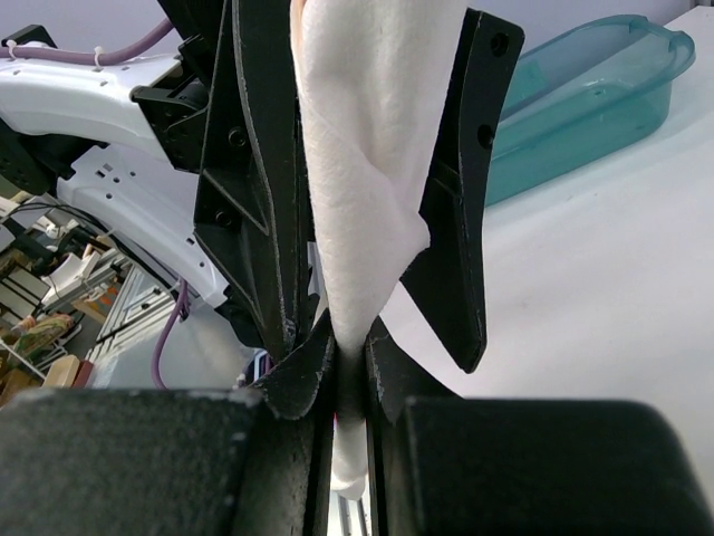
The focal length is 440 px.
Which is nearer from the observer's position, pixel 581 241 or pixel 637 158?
pixel 581 241

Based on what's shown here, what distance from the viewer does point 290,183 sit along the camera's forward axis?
12.0cm

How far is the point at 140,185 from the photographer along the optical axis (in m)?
0.44

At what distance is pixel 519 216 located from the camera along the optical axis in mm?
544

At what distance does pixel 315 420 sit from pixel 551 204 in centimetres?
52.7

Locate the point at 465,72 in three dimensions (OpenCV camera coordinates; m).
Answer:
(0.037, -0.067, 0.149)

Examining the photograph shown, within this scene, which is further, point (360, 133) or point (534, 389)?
point (534, 389)

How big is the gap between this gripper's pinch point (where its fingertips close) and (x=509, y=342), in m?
0.32

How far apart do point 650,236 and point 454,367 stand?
0.763ft

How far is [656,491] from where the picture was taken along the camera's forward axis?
3.0 centimetres

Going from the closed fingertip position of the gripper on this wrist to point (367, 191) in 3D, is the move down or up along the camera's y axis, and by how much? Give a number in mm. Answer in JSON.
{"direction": "up", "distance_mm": 33}

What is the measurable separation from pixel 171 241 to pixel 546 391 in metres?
0.39

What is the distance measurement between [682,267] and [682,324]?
63mm

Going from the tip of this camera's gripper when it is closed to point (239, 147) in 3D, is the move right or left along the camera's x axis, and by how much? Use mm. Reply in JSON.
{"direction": "left", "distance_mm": 39}

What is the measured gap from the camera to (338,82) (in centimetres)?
7.9

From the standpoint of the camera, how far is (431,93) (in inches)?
3.28

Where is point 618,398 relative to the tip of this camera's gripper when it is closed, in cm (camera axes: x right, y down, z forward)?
(20.7, 8.5, 19.1)

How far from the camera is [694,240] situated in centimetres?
39.8

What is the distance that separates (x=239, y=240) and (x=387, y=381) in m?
0.09

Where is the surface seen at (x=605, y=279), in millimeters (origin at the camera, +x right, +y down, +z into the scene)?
(238, 12, 419)

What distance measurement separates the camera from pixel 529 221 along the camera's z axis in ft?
1.73

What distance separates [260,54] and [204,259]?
14.50 inches

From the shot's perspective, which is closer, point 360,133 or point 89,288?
point 360,133

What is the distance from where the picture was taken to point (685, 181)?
0.45 meters

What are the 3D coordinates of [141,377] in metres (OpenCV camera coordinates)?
(-0.379, 0.192, 0.756)

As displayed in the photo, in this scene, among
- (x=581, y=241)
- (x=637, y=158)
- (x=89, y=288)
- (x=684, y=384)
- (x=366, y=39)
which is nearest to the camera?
(x=366, y=39)

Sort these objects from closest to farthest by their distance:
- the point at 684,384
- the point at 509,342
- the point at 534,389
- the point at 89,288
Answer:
the point at 684,384
the point at 534,389
the point at 509,342
the point at 89,288
